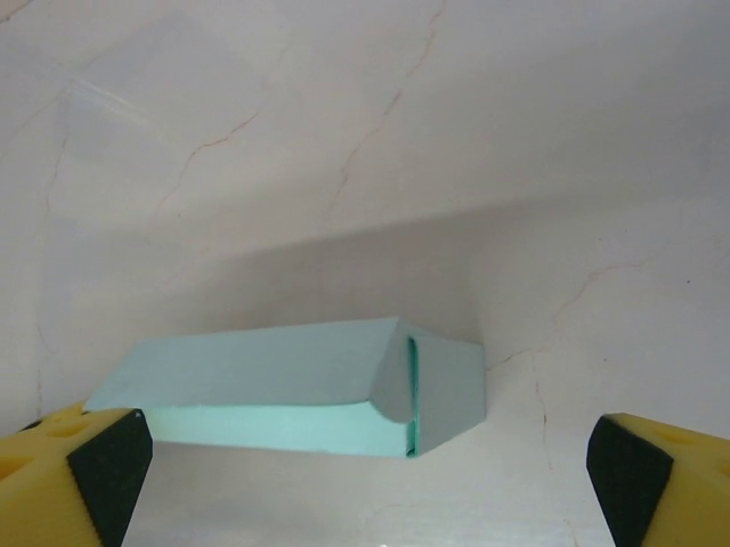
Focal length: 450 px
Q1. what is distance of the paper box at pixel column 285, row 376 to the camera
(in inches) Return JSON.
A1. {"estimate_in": 6.2}

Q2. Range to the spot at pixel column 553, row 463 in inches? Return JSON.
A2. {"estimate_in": 8.7}

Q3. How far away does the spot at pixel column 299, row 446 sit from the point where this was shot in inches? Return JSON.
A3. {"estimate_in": 6.3}

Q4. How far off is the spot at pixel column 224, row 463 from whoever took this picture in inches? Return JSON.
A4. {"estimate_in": 12.5}

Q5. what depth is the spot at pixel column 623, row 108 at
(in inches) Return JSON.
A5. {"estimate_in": 9.0}

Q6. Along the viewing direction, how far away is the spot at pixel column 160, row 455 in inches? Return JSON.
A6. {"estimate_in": 13.7}

